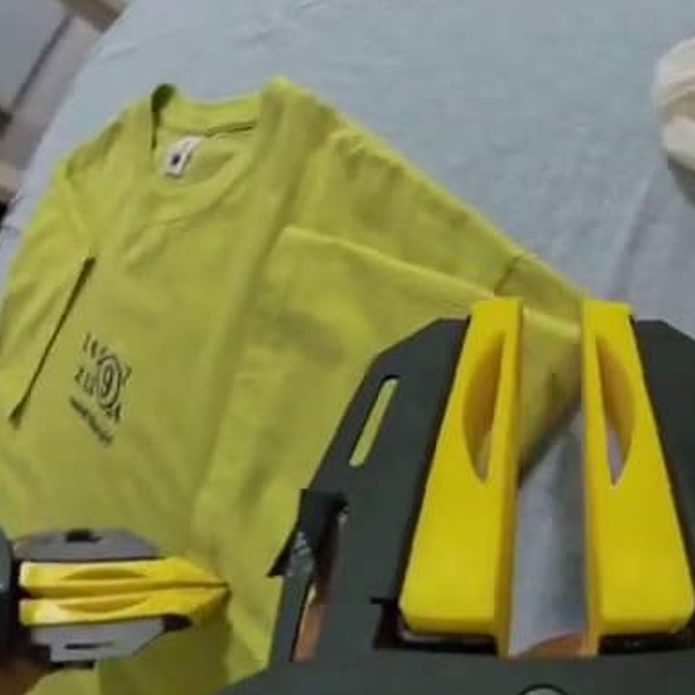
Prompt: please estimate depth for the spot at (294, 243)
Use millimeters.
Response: Maybe 372 mm.

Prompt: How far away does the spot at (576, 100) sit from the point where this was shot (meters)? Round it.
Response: Its depth is about 0.27 m.

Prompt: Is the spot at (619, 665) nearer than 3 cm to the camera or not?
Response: no

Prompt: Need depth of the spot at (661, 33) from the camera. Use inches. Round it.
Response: Around 10 in.

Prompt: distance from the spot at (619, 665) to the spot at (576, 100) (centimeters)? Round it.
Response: Approximately 32 cm.

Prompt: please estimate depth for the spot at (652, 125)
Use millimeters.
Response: The spot at (652, 125) sits about 241 mm away.

